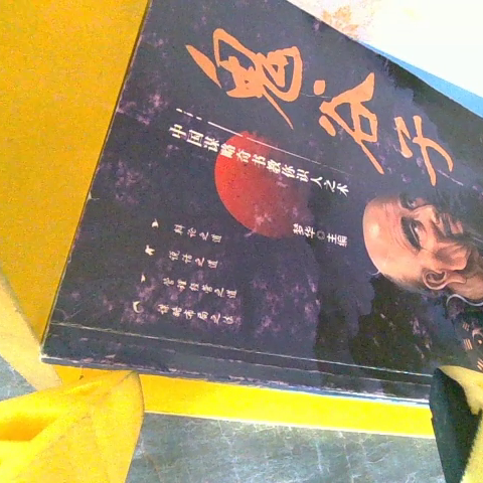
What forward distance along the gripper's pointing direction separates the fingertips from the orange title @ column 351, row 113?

Roughly 4.1 inches.

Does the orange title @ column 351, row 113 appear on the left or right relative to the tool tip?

Right.

